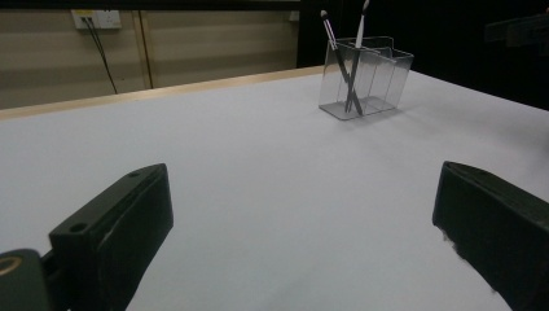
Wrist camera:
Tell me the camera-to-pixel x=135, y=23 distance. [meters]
It's 1.299m away.
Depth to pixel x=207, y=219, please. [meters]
Its depth is about 0.228m.
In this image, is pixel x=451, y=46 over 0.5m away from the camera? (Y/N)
Y
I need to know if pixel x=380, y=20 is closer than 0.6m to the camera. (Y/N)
N
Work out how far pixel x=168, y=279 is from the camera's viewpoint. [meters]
It's roughly 0.182m from the lens.
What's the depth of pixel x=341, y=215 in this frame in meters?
About 0.243m.
